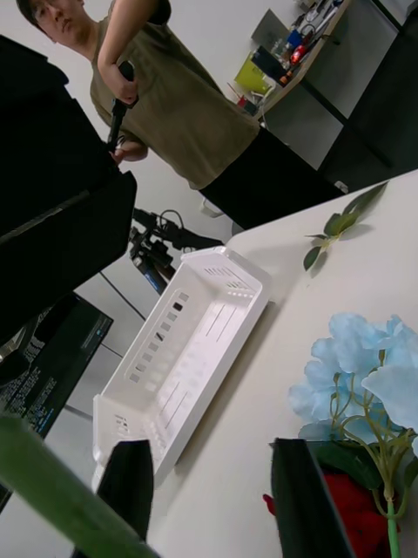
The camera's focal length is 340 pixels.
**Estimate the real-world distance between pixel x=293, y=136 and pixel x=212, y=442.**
Around 2.56 m

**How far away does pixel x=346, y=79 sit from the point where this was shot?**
Around 2.69 m

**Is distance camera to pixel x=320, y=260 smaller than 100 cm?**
Yes

